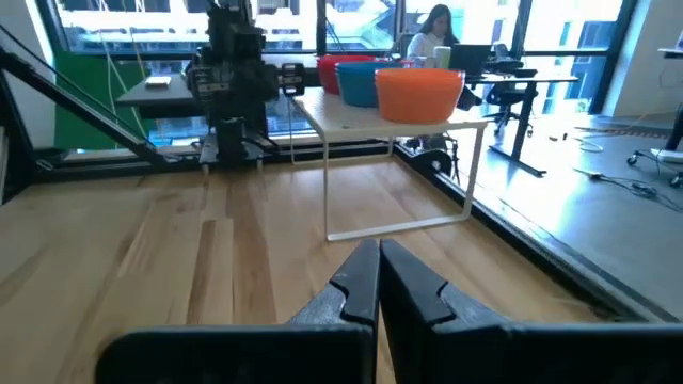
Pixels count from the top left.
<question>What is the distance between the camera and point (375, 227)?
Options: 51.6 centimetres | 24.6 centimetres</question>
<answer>51.6 centimetres</answer>
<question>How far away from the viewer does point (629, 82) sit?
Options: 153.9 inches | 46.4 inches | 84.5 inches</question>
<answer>153.9 inches</answer>
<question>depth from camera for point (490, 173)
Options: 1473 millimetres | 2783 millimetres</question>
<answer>2783 millimetres</answer>
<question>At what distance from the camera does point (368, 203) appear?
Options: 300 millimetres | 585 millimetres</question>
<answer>585 millimetres</answer>
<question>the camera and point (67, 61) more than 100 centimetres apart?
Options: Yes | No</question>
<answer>Yes</answer>
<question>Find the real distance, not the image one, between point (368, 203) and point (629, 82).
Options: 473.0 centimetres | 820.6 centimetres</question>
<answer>473.0 centimetres</answer>
